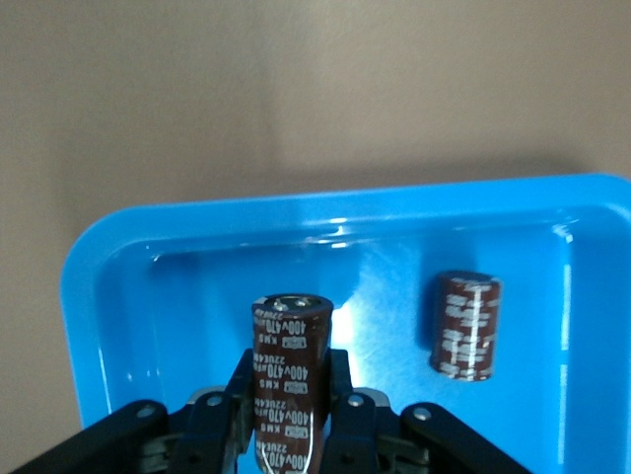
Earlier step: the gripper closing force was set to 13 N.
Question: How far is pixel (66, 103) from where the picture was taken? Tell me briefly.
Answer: It's 16 cm away.

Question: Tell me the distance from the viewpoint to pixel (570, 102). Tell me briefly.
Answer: Estimated at 19 cm.

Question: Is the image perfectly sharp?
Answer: No, it looks a little soft and grainy.

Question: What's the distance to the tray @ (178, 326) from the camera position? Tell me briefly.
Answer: Around 18 cm.

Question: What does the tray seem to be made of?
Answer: It seems to be made of shiny plastic.

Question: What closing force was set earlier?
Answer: The closing force was set to 13 N.

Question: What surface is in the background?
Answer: There is a plain beige or tan surface.

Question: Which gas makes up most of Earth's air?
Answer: Nitrogen makes up most of Earth's air.

